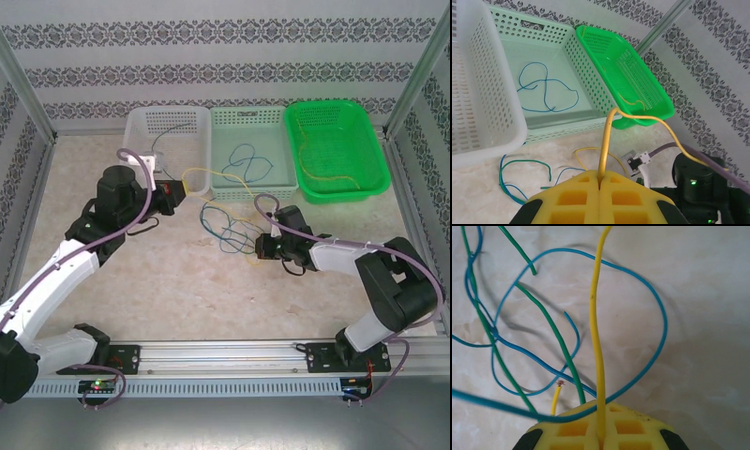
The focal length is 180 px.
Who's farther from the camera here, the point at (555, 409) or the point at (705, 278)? The point at (555, 409).
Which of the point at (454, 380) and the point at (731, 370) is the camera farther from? The point at (454, 380).
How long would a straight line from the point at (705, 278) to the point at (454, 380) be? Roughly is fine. Approximately 0.23 m.
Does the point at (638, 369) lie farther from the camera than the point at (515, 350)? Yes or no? No.
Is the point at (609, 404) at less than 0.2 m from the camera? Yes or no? Yes.
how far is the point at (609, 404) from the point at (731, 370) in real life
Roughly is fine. Approximately 0.06 m.
